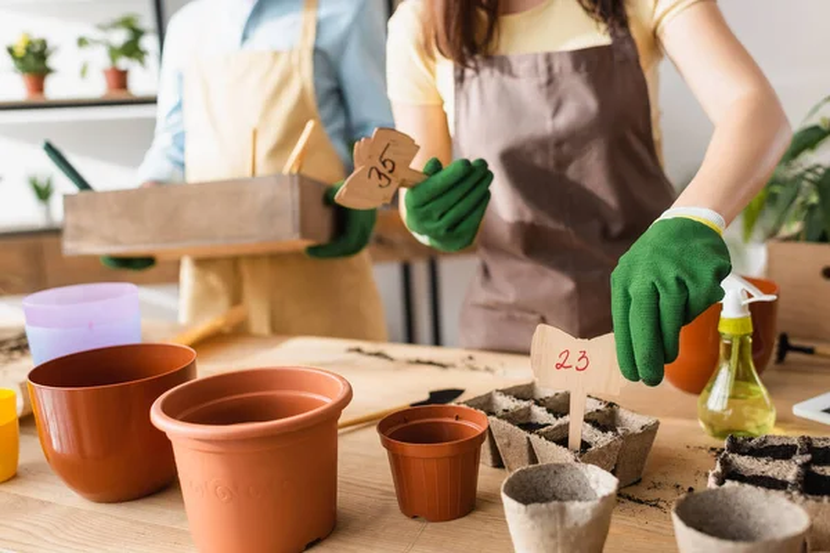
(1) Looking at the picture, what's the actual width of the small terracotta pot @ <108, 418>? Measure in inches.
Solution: Looks like 5.6 in.
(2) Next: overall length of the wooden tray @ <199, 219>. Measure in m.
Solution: Maybe 0.342 m.
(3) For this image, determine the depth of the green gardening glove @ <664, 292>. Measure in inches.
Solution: That's 40.8 in.
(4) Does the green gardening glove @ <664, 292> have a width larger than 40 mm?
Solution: yep
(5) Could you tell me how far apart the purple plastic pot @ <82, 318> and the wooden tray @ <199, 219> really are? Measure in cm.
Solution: It comes to 22.5 cm.
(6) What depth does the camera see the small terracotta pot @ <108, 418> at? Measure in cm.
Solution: Looks like 104.5 cm.
